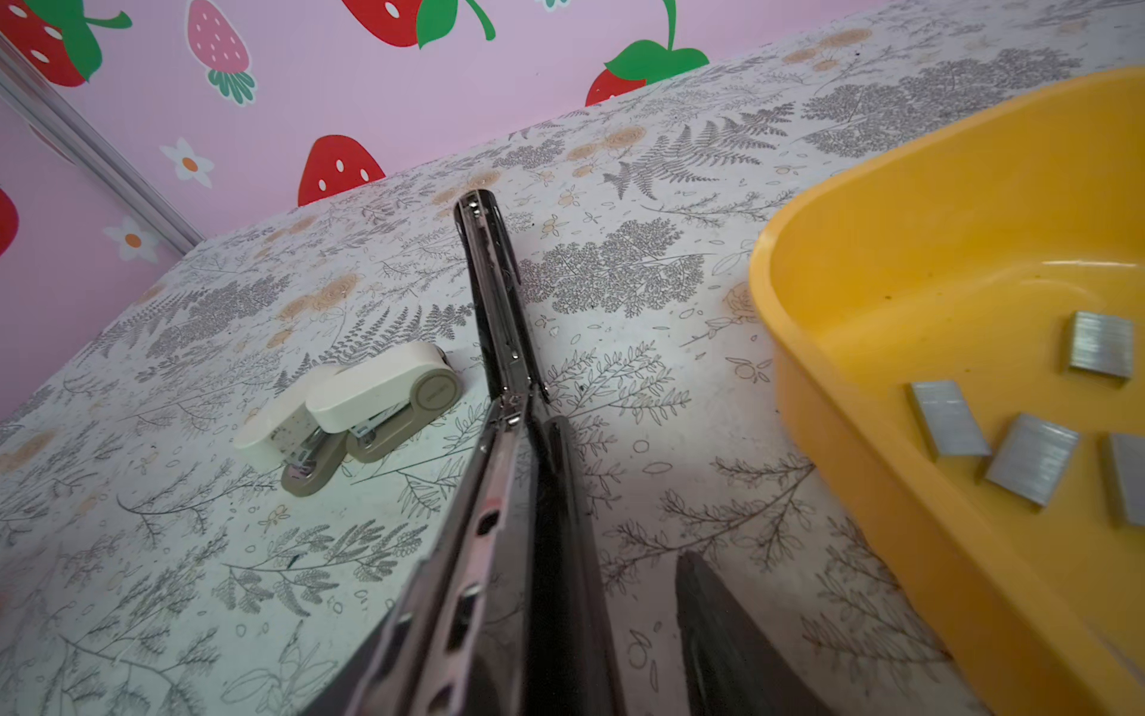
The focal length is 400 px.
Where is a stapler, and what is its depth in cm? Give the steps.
Pixel: (383, 398)
Edges: (362, 362), (412, 434)
Span in pixels = √((412 − 362)² + (434 − 362)²) = 88 px
Actual span ≈ 4.3 cm
Distance = focal length × actual span / span in pixels = 400 × 4.3 / 88 = 19.5 cm
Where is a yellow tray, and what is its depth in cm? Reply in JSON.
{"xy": [928, 267], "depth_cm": 15.7}
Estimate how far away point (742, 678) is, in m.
0.062
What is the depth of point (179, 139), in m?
0.540
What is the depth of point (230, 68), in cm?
48.4
